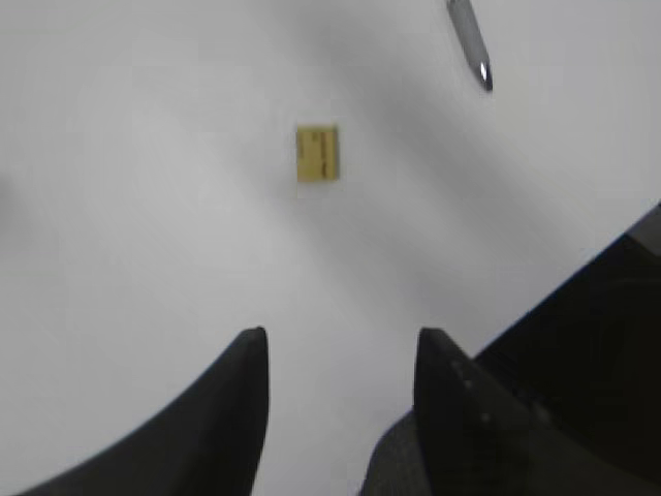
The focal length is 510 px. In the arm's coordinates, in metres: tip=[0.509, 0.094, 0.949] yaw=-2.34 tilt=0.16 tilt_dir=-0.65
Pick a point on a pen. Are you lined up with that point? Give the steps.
Pen: at (462, 25)
Where the gripper would land: (341, 222)
Offset right in the image ≈ 0.062 m
Offset up in the image ≈ 0.106 m
Image right, in the arm's axes = (cos(yaw), sin(yaw)) = (cos(-2.34), sin(-2.34)) = (-0.696, -0.718)
Image up, in the arm's axes = (-sin(yaw), cos(yaw)) = (0.718, -0.696)
Move = offset right × image right + offset up × image up = 0.062 × (-0.696, -0.718) + 0.106 × (0.718, -0.696) = (0.033, -0.118) m
Goal = tip + move = (0.509, 0.094) + (0.033, -0.118) = (0.542, -0.024) m
Length of the move = √(0.033² + (-0.118)²) = 0.123 m
Lined up (within 0.02 m)? 0.123 ≥ 0.02, so no
